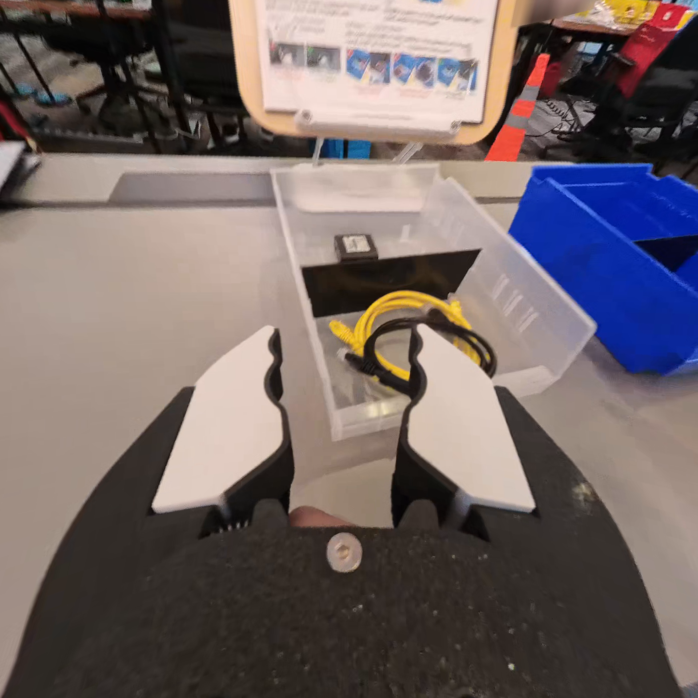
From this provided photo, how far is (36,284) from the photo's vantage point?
331 millimetres

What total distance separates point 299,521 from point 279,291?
0.250 meters

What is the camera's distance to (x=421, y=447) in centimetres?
7.2

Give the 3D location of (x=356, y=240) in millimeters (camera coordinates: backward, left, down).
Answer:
(-398, -10, -147)

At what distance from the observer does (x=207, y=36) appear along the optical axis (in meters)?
1.240

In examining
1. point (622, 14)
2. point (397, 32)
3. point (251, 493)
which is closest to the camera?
point (251, 493)

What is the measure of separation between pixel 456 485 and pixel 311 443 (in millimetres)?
204

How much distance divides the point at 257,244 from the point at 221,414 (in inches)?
14.97

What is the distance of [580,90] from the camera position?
3736 mm

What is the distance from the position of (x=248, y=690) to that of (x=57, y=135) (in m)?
3.076

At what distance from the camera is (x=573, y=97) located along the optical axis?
374.5cm

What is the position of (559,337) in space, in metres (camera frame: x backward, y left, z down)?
(-0.248, -0.178, -0.009)

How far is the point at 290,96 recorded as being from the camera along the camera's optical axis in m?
0.348

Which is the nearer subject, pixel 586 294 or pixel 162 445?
pixel 162 445

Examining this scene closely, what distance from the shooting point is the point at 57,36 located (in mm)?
1741

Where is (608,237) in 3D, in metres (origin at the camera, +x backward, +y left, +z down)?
(-0.317, -0.281, -0.121)

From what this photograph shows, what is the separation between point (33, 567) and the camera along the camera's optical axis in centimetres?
18.9

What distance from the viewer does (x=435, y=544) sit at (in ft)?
0.164

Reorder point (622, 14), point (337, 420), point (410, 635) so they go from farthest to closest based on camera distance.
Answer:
point (622, 14), point (337, 420), point (410, 635)

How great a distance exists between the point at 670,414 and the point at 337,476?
0.348m

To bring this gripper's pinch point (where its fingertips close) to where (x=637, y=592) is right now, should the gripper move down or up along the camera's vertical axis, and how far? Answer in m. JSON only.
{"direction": "down", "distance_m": 0.049}

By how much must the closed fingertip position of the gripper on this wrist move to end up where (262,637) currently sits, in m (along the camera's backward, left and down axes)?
(0.103, 0.011, 0.049)

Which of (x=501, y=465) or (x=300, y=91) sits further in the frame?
(x=300, y=91)

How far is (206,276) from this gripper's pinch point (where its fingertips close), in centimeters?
29.3

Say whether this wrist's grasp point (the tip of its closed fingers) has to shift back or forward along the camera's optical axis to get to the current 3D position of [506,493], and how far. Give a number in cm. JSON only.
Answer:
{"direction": "back", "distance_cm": 8.2}

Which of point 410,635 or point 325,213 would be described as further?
point 325,213

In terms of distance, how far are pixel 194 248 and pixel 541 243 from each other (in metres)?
0.474
